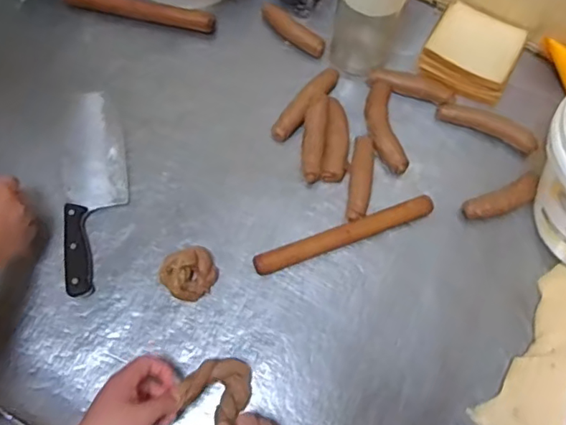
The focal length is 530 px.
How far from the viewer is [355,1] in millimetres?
681

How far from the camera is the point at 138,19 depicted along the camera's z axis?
0.832 m

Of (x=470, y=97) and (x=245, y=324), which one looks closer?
(x=245, y=324)

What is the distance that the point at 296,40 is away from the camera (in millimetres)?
807

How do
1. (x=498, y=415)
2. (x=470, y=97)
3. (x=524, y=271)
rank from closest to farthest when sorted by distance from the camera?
(x=498, y=415)
(x=524, y=271)
(x=470, y=97)

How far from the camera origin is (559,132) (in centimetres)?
58.3

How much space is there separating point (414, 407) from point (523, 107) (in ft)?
1.640

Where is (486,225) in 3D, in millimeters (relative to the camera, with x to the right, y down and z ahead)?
(265, 16, 692)

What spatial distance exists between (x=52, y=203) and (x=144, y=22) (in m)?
0.338

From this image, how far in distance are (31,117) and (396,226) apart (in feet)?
1.763

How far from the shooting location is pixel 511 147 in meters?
0.747

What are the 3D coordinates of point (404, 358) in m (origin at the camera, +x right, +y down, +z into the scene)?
(0.144, 0.174, 0.632)

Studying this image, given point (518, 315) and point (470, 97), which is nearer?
point (518, 315)

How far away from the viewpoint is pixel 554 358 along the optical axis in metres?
0.611

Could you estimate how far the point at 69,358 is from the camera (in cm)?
63.4

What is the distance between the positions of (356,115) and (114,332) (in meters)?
0.447

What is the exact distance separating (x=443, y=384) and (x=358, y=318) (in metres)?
0.123

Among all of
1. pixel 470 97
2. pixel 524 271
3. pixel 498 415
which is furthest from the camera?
pixel 470 97

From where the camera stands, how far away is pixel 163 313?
0.650 meters

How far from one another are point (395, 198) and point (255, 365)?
11.11 inches

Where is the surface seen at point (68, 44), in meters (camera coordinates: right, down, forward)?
(-0.329, -0.258, 0.816)

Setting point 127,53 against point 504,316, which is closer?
point 504,316

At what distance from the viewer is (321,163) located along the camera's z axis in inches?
28.22
